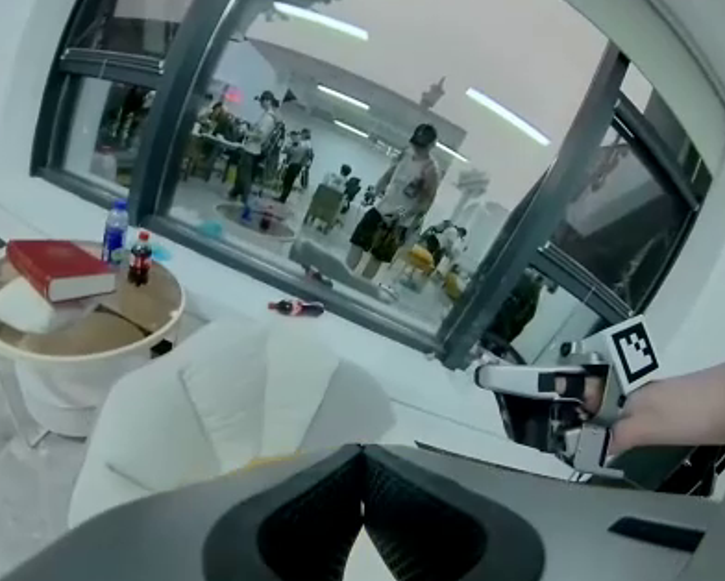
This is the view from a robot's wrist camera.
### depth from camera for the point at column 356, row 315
Maybe 104.7 cm.

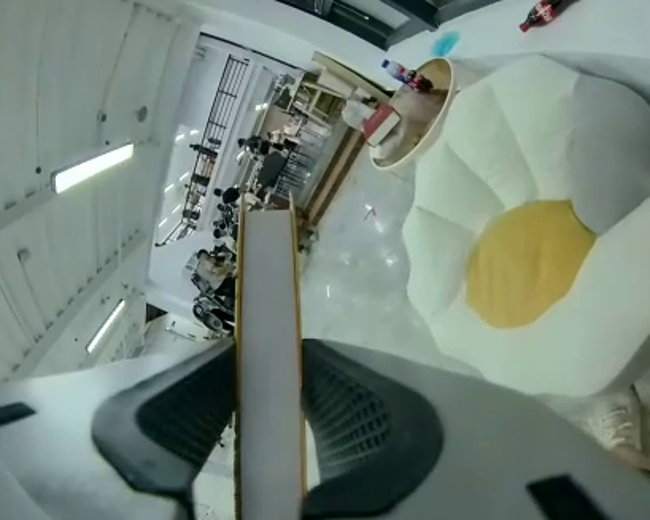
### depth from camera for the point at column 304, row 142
Maybe 358.5 cm.

